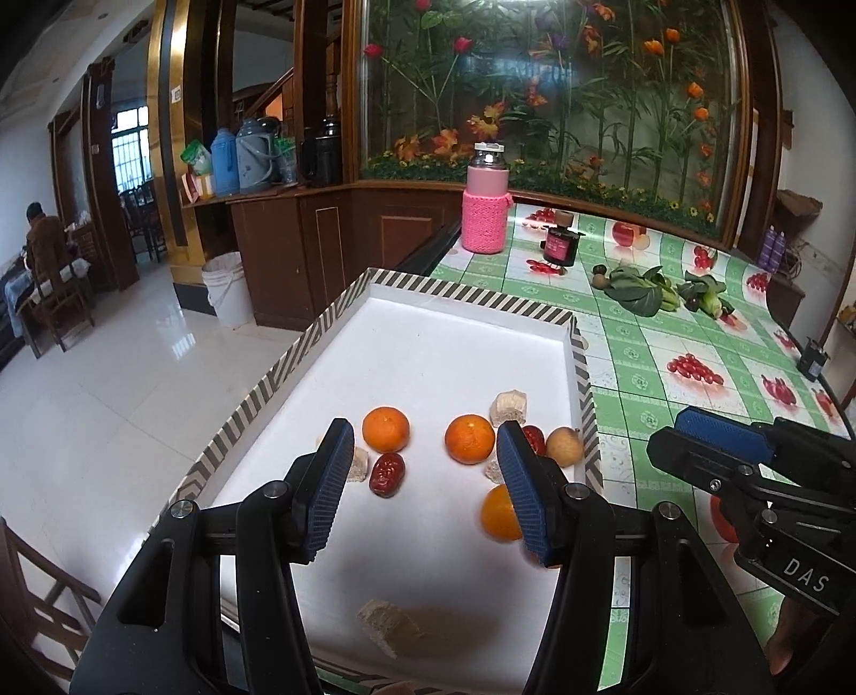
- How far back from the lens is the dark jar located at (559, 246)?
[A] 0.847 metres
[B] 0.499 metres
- B
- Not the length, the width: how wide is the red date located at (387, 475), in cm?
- 1.9 centimetres
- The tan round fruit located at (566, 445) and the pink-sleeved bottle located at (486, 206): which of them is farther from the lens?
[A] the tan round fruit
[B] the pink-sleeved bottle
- B
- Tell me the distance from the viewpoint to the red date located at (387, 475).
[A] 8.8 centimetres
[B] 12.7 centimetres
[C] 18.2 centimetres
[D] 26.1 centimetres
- C
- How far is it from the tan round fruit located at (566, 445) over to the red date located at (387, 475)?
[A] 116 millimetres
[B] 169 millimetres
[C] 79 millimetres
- A
